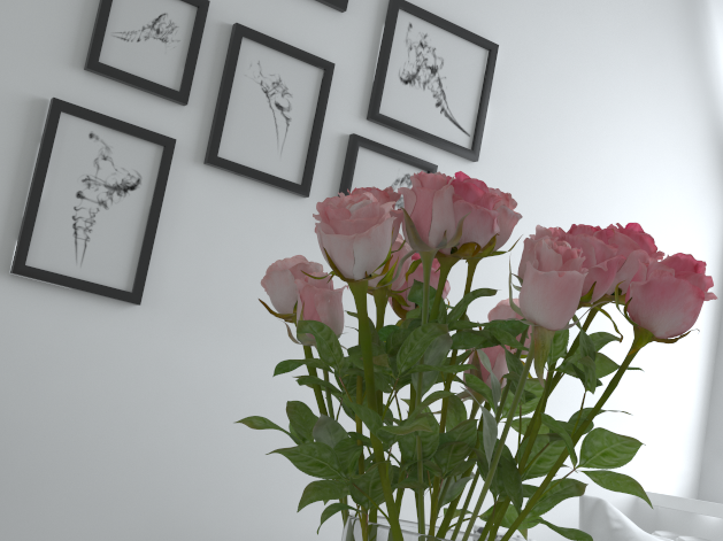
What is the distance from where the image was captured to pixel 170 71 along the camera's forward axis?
182 cm

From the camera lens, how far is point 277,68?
6.40 feet

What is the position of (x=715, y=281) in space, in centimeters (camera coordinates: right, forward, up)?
(90, 268, -3)

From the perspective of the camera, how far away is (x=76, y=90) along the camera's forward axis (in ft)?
5.67

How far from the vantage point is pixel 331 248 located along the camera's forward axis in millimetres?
666

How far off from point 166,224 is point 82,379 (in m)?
0.32

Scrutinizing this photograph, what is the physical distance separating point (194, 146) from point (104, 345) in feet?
1.32

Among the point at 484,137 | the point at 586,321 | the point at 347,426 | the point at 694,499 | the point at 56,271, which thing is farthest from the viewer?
the point at 694,499

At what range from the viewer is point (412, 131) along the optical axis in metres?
2.12

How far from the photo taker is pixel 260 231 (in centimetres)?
192

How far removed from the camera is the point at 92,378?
5.64ft

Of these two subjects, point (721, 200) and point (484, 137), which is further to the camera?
point (721, 200)

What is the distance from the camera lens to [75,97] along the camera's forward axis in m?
1.73

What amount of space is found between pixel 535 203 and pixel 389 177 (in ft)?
1.35

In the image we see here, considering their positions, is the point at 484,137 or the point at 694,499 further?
the point at 694,499

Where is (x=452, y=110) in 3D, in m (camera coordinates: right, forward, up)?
(0.19, 2.19, 0.34)

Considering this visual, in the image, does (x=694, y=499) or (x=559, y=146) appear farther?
(x=694, y=499)

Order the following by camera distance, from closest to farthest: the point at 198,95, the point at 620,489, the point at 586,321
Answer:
the point at 620,489, the point at 586,321, the point at 198,95

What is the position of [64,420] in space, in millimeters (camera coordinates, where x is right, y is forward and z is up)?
(-502, 1688, -255)

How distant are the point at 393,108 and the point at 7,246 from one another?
0.85m

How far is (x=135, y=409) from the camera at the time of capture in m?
1.76

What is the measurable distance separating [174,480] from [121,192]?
0.52m

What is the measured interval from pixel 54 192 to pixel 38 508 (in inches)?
20.9
